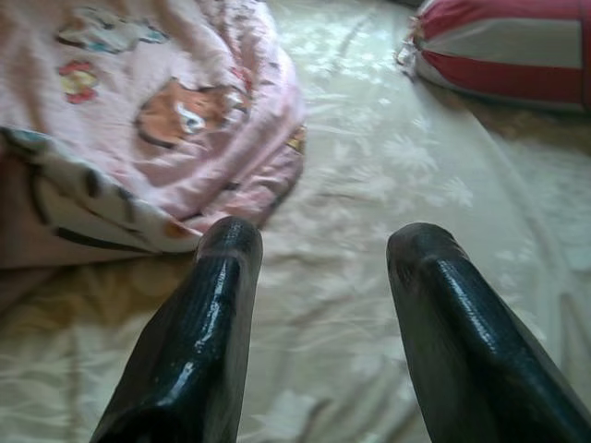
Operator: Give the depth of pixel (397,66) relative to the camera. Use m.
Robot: about 0.816 metres
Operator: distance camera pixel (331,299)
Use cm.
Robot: about 39.6 centimetres
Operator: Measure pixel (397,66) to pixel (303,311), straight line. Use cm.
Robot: about 64.7 centimetres
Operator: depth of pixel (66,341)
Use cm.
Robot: about 32.5 centimetres
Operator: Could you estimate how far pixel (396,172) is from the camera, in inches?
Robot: about 22.3 inches
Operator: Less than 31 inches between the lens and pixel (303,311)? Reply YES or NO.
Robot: YES
